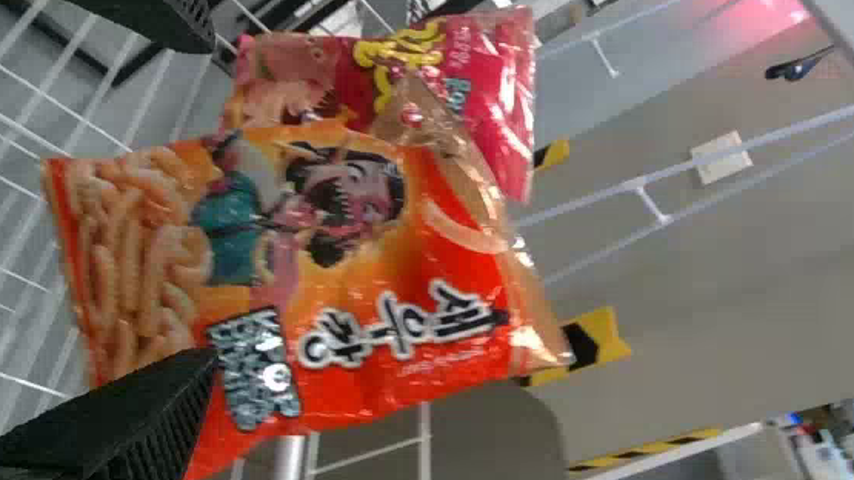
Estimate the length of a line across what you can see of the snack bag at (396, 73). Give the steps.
True size: about 19.2 cm
Edge pixels: (243, 36), (533, 106)
Size in the image = sqrt((533 - 243)^2 + (106 - 36)^2) = 298 px
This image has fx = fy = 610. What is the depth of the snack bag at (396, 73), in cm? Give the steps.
Distance from the camera = focal length * true size / size in the image = 610 * 19.2 / 298 = 39.3 cm
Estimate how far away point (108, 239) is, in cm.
27.6
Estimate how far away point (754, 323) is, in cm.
140.6
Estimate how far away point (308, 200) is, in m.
0.28
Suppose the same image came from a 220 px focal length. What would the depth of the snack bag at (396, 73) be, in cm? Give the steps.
Distance from the camera = focal length * true size / size in the image = 220 * 19.2 / 298 = 14.2 cm
